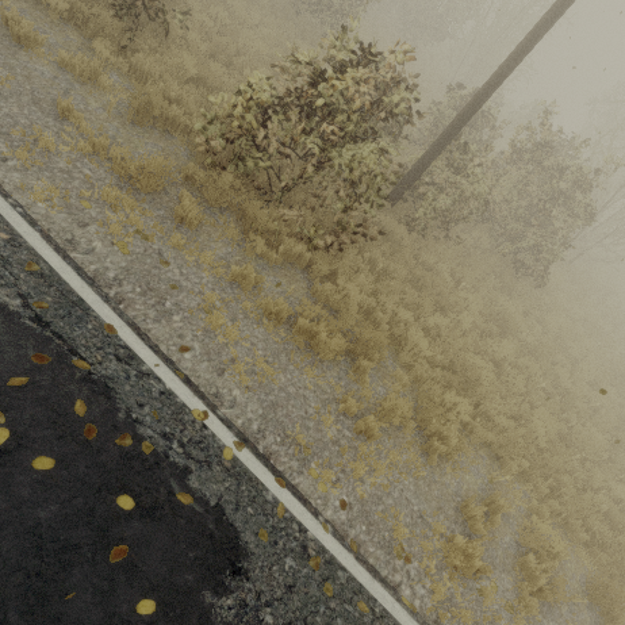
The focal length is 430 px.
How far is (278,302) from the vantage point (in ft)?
20.8

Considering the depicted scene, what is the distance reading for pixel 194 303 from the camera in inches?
227

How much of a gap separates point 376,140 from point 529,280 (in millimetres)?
9427

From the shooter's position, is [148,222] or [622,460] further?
[622,460]

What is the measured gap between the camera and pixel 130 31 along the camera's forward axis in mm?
8765

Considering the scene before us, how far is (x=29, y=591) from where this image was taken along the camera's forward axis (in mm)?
2992

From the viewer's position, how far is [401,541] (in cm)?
517

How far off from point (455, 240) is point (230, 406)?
832cm

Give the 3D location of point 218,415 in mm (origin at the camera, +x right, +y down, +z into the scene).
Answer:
(-1041, 1167, 4792)

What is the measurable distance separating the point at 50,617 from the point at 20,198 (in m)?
4.41

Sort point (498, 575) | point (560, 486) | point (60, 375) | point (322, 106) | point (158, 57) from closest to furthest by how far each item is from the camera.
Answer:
point (60, 375) < point (498, 575) < point (322, 106) < point (560, 486) < point (158, 57)

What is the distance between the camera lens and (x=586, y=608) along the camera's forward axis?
20.8ft

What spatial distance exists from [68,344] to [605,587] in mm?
8247

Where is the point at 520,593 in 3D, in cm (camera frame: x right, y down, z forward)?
(297, 401, 578)

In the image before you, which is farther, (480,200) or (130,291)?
(480,200)

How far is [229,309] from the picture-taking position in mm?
6042

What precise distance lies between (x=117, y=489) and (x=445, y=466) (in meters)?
4.79

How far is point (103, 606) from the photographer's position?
315 cm

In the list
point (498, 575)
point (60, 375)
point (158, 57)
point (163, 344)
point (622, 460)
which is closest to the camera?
point (60, 375)

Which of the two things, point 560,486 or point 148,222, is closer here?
point 148,222

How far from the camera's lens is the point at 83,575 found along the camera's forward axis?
3.21 m

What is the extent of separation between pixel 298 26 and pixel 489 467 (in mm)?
14850

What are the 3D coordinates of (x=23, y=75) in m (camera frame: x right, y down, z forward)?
(-4.10, -3.35, 6.61)
